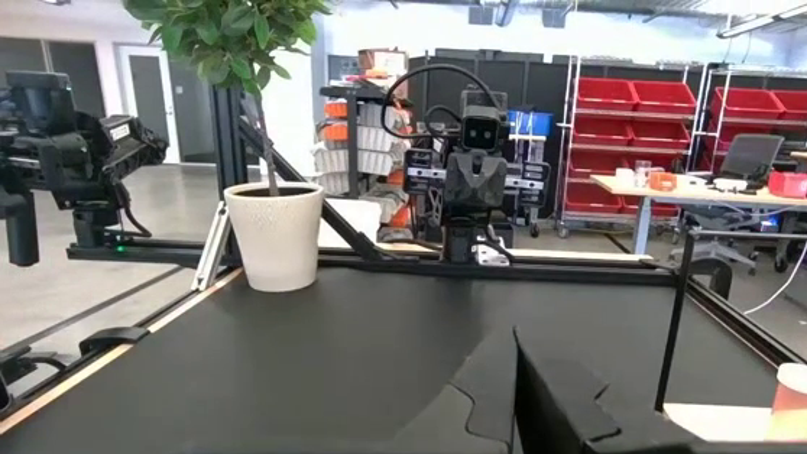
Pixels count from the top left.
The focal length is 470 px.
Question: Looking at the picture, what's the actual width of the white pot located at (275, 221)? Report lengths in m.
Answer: The white pot located at (275, 221): about 0.105 metres.

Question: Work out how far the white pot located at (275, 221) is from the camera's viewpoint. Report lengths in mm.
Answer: 612 millimetres.

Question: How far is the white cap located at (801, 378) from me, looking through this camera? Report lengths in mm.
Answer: Depth: 281 millimetres.

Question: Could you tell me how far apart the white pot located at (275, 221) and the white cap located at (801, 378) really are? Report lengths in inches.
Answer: The distance is about 22.6 inches.

